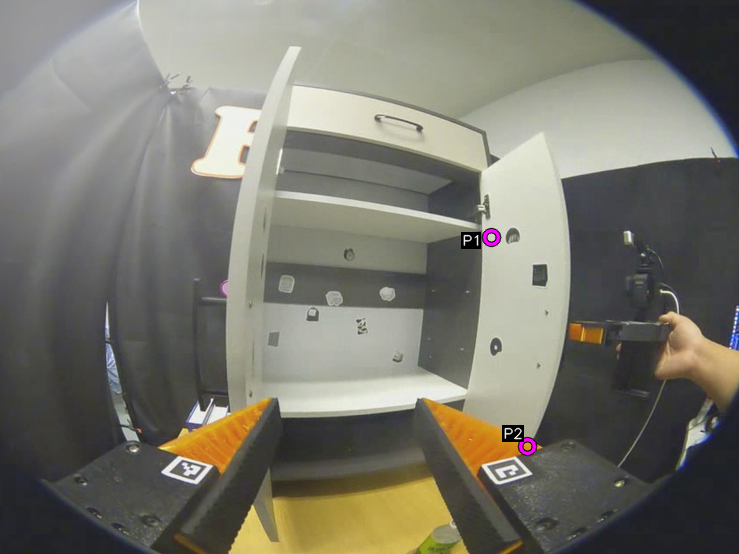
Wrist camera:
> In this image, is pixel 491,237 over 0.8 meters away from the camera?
No.
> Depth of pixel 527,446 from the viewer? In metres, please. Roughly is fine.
0.08
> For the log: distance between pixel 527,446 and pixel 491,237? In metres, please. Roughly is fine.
0.56
